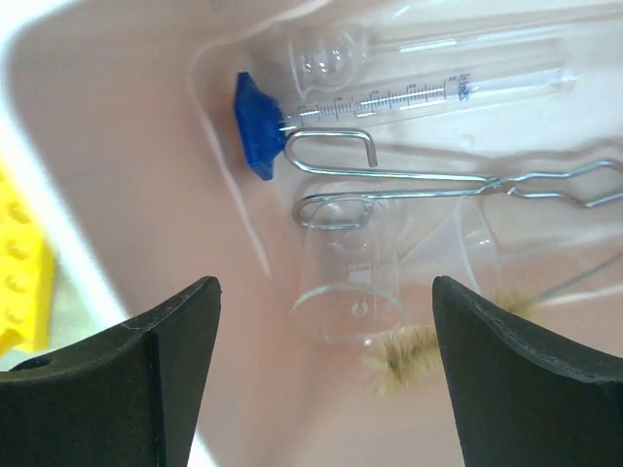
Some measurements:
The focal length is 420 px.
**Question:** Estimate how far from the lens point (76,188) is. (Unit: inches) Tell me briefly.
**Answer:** The z-distance from the camera to point (76,188) is 5.3 inches.

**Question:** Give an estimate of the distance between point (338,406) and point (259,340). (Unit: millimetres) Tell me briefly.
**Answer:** Taking depth into account, point (338,406) and point (259,340) are 53 millimetres apart.

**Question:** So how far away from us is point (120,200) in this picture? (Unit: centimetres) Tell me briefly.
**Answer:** The depth of point (120,200) is 15.1 centimetres.

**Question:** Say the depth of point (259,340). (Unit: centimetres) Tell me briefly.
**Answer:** From the lens, point (259,340) is about 22.3 centimetres away.

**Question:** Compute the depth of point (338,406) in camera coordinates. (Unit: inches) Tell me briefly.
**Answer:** From where the picture was taken, point (338,406) is about 8.4 inches away.

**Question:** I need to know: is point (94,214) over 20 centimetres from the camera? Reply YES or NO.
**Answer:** NO

